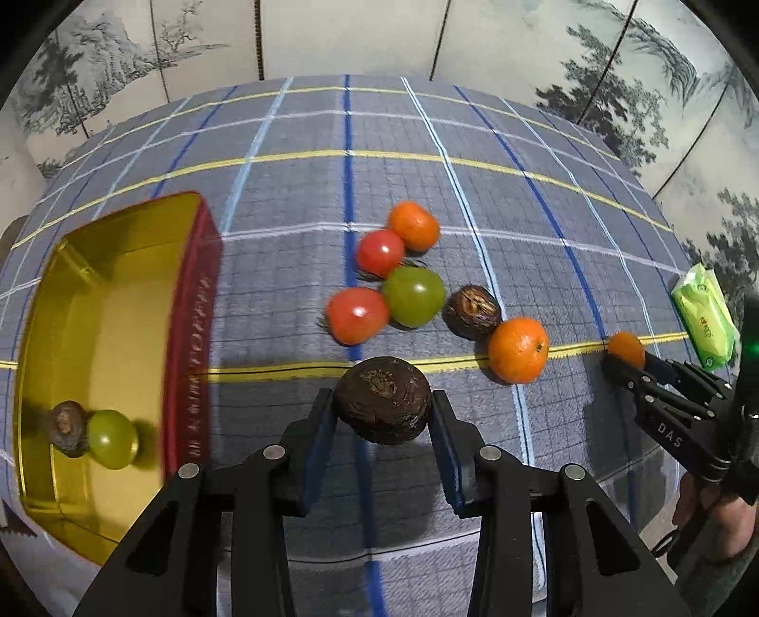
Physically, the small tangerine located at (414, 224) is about 3.8 cm in length.
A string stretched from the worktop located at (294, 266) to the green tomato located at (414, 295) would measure 8.7 cm.
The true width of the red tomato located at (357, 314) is 3.4 cm.
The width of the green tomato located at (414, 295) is 3.5 cm.
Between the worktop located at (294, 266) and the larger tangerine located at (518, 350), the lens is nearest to the larger tangerine.
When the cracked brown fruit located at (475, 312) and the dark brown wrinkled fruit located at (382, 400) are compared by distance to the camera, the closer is the dark brown wrinkled fruit.
